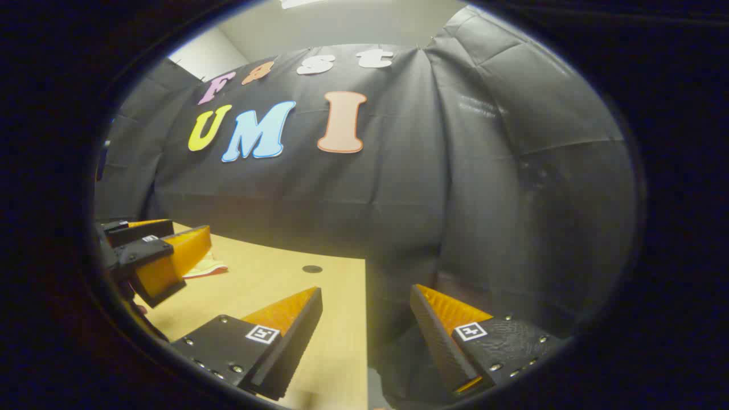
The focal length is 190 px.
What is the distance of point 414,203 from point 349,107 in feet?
1.763

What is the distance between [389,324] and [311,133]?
37.13 inches

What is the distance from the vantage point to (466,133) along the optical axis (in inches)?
24.71

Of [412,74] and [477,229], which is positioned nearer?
[477,229]

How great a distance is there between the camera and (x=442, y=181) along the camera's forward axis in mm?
644

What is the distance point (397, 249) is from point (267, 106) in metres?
0.947

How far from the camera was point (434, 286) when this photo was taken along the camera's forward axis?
0.617 meters

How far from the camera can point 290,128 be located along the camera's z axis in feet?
2.230

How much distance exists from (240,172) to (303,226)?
1.320ft

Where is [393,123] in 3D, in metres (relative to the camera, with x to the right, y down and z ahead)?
(0.115, -0.399, 0.668)

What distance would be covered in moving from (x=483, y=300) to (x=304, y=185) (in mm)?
909

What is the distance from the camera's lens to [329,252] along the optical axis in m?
0.624

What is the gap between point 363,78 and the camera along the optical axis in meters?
0.701

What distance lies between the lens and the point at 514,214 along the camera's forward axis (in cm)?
59.1

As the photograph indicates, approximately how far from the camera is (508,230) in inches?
23.13

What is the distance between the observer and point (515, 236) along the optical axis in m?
0.580

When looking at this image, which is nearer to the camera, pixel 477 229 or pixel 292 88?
pixel 477 229

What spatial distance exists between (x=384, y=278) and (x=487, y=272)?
428 mm

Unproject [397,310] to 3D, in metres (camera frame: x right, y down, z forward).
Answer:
(0.127, 0.447, 0.606)

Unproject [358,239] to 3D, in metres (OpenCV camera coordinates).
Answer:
(-0.024, 0.118, 0.630)
